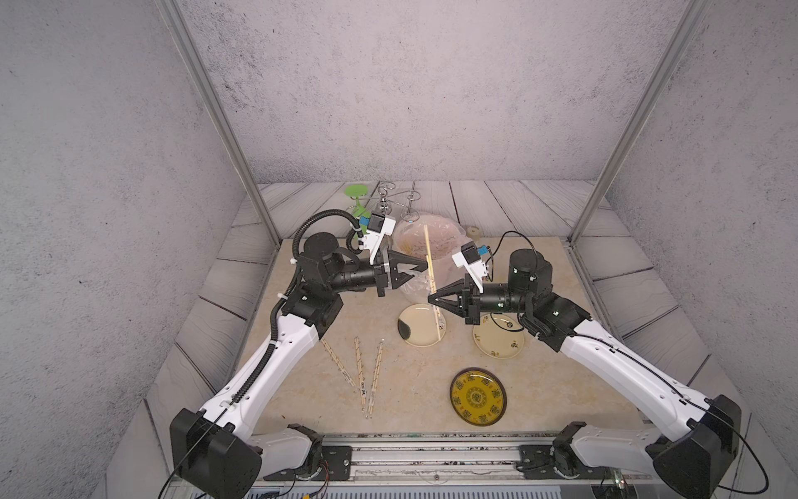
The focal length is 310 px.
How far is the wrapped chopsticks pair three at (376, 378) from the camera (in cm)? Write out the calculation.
Physical size ~ 22.2 cm
Edge pixels: (368, 419), (383, 338)
Size in pixels = sqrt((383 - 368)**2 + (419 - 338)**2) = 82 px
Distance = focal length * physical size / size in pixels = 310 * 22.2 / 82 = 83.9 cm
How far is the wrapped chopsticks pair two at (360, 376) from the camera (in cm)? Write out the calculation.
Physical size ~ 22.2 cm
Edge pixels: (356, 337), (365, 415)
Size in pixels = sqrt((365 - 356)**2 + (415 - 337)**2) = 79 px
Distance = focal length * physical size / size in pixels = 310 * 22.2 / 79 = 87.1 cm
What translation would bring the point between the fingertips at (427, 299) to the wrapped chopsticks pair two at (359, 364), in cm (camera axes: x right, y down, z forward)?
-18.1, 22.1, 27.3
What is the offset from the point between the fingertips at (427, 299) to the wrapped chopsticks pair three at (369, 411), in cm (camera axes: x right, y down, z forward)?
-14.1, 31.5, 18.8
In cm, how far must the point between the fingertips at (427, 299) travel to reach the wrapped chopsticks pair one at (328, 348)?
45.0
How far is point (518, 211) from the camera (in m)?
1.18
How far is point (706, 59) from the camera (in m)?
0.71
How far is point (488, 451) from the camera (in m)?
0.78
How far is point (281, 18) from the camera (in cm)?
73.9
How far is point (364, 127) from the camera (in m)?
0.94
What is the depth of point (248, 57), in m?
0.80
